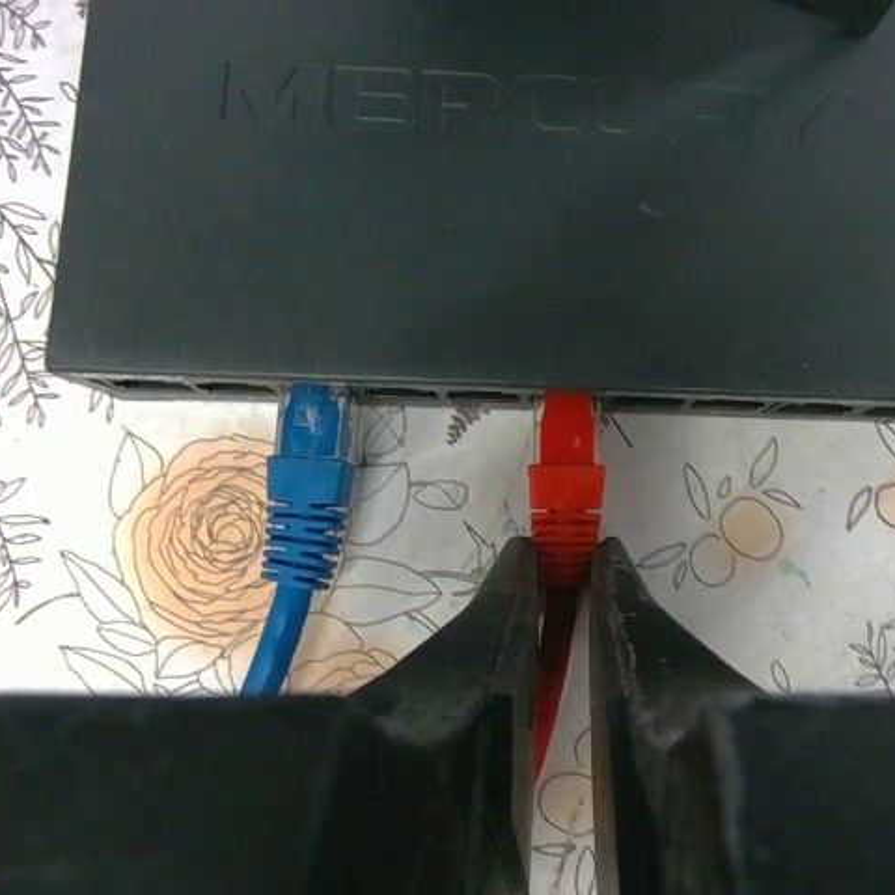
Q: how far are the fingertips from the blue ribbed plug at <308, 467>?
48 mm
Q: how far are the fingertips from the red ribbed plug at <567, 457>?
25 mm
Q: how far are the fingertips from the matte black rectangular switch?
62 mm
